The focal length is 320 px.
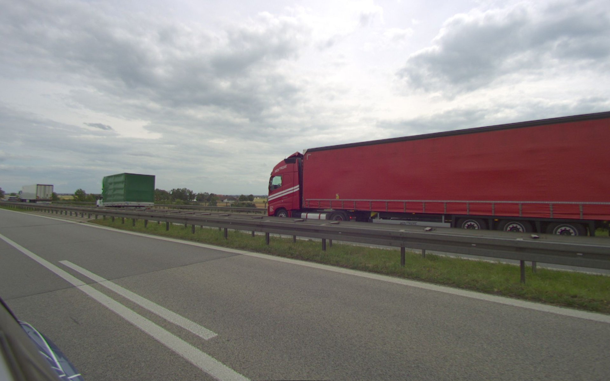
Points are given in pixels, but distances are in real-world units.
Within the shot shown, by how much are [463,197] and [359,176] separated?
4369 millimetres

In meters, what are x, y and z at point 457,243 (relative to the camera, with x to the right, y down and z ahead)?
(2.66, 0.89, 5.34)

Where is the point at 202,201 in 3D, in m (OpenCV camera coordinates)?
(-12.57, 1.54, 40.59)

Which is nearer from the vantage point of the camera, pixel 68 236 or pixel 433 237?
pixel 433 237

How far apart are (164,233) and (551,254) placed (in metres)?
11.0

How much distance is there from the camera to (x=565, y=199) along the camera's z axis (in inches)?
380

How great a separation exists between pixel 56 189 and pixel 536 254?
7915 centimetres

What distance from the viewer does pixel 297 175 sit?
16.8 meters

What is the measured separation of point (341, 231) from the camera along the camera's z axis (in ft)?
22.7

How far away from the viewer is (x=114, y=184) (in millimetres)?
24591

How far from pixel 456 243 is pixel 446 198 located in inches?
279

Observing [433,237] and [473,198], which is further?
[473,198]

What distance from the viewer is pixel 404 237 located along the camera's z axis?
19.5 ft

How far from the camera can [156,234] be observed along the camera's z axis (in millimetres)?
11594

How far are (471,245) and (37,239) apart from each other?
1276 cm

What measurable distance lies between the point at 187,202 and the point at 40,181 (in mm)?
37816

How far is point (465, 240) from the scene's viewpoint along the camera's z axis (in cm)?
532

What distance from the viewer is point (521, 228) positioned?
6270 millimetres

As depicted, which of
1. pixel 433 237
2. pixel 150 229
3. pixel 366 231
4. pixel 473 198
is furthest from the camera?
pixel 150 229

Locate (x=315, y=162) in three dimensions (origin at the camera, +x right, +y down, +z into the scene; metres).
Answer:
(0.75, -1.36, 16.21)

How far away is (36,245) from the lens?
9253 mm

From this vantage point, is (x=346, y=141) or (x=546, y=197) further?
(x=346, y=141)

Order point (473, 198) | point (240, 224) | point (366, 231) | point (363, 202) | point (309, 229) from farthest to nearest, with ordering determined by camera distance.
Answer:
point (363, 202) > point (473, 198) > point (240, 224) > point (309, 229) > point (366, 231)
